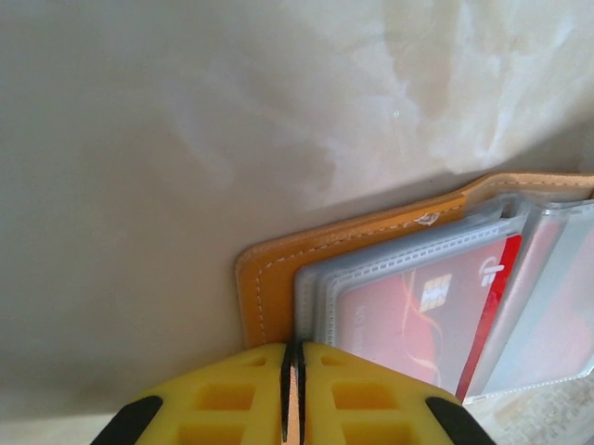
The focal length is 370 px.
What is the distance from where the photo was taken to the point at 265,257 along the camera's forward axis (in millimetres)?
74

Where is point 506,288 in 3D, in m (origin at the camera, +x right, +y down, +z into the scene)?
(0.062, 0.018, 0.104)

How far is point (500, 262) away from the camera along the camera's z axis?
3.80 inches

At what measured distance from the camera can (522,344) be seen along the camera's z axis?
0.127 metres

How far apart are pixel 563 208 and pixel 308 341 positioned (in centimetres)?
7.4

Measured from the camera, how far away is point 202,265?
0.071 metres

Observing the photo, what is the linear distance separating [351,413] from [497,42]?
0.257ft

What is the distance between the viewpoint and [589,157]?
4.65 inches

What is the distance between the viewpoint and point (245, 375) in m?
0.072

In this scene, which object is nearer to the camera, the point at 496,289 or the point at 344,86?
the point at 344,86

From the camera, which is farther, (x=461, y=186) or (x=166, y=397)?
(x=461, y=186)

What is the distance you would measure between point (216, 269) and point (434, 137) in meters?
0.056

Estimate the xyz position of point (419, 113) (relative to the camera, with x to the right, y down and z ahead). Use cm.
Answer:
(2.7, -2.3, 7.6)

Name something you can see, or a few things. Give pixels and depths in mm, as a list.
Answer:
- red card (408, 307): 92 mm

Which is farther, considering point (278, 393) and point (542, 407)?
point (542, 407)

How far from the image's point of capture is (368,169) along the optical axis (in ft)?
0.253

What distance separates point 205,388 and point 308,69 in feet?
0.201

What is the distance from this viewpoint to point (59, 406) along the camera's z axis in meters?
0.072
